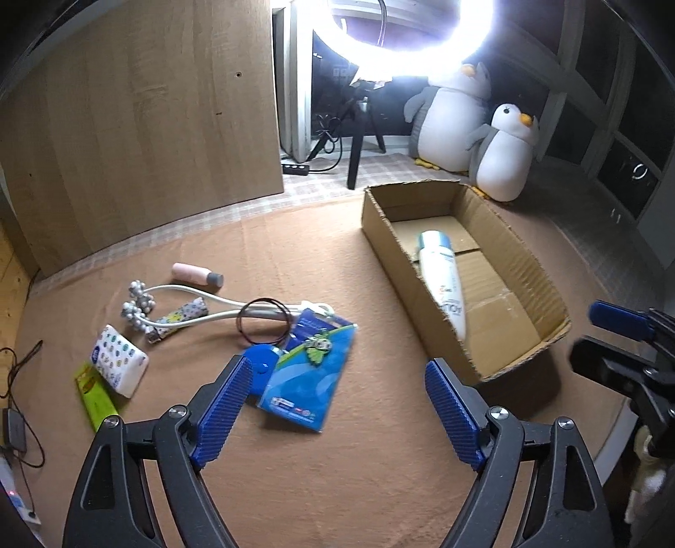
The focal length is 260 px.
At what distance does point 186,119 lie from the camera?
0.874 ft

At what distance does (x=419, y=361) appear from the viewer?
0.247 metres

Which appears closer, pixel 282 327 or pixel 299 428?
pixel 299 428

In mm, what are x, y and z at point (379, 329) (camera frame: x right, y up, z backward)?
(42, -43, -266)

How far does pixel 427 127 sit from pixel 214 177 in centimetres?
42.2

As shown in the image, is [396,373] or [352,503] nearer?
[352,503]

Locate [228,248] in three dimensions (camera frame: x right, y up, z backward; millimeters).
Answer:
(-149, 53, -325)

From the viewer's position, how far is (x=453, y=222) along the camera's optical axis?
1.224 feet

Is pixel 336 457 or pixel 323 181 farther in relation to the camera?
pixel 323 181

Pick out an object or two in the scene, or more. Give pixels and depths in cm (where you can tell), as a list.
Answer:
- tan cloth-covered table (338,485): 17.3 cm
- thin black hair ring (264,321)
- blue card packet (306,371): 22.2 cm
- white beaded massager (143,301): 24.4 cm

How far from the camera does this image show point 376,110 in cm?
49.2

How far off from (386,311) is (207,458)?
0.240 m

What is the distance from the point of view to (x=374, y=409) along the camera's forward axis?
0.216m

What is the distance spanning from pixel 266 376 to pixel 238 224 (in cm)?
23.6

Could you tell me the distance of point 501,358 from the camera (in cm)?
24.1

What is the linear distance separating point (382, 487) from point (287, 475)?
0.269 feet

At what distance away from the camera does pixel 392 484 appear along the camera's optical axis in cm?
17.4

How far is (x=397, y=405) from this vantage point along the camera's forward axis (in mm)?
219
